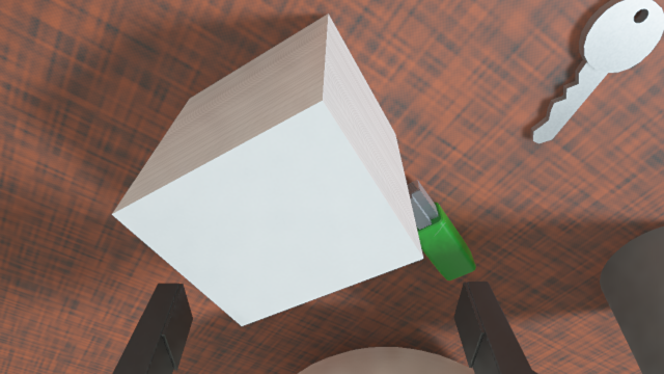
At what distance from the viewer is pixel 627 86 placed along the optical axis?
13.3 centimetres

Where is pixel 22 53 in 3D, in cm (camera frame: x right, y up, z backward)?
(-9.6, 4.1, -12.9)

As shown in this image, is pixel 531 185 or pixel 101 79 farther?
pixel 531 185

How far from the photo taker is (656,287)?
0.507 ft

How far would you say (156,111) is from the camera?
0.140 m

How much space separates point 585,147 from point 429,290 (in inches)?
3.51

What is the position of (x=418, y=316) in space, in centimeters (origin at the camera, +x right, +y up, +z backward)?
(4.3, -6.3, -20.4)

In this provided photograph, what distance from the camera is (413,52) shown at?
0.127m

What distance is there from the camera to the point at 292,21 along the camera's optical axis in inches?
4.81

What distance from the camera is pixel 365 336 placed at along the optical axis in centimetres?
21.5

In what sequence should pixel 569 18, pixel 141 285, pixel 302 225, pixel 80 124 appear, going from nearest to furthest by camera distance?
pixel 302 225 → pixel 569 18 → pixel 80 124 → pixel 141 285

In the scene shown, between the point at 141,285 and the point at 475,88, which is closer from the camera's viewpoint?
the point at 475,88

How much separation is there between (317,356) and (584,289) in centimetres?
13.6

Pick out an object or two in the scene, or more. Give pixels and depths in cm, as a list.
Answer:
- plug (439, 236): 15.5 cm
- key (604, 55): 12.4 cm
- block (278, 183): 8.5 cm

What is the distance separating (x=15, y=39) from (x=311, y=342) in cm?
17.8

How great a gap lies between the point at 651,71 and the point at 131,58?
0.162 m

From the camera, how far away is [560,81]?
0.434ft

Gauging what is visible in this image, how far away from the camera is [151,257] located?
0.182m
